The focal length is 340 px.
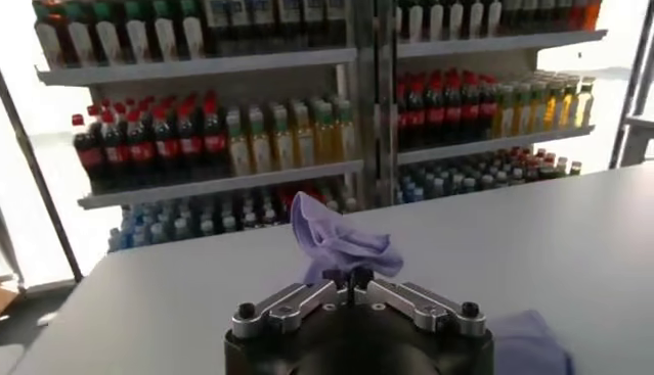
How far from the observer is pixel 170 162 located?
3.376ft

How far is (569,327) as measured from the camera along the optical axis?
1.150 ft

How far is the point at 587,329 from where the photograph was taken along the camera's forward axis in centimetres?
34.6

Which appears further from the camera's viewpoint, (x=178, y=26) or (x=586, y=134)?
(x=586, y=134)

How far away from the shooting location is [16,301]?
1.59 metres

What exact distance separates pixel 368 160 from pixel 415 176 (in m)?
0.33

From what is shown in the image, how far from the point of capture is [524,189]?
0.67 meters

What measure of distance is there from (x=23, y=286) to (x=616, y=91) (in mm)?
3157

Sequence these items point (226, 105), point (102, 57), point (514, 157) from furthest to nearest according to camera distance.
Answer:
1. point (514, 157)
2. point (226, 105)
3. point (102, 57)

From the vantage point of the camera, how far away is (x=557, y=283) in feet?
1.36

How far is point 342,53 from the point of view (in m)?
1.03

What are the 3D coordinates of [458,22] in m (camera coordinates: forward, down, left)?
(1.135, -0.552, -0.440)

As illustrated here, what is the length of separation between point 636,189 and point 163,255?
2.843ft

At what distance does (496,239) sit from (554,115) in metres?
1.06

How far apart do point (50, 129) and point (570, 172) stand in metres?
2.11

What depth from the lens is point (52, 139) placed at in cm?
134.5

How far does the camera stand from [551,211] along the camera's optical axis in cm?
58.8

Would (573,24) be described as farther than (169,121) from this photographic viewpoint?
Yes

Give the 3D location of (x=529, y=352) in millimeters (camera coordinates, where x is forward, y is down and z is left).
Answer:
(322, 160, -197)

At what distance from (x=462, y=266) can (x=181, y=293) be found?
1.248ft

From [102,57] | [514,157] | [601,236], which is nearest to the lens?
[601,236]

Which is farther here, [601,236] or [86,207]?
[86,207]

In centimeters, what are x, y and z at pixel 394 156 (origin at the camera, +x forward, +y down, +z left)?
(107.3, -9.7, -21.4)
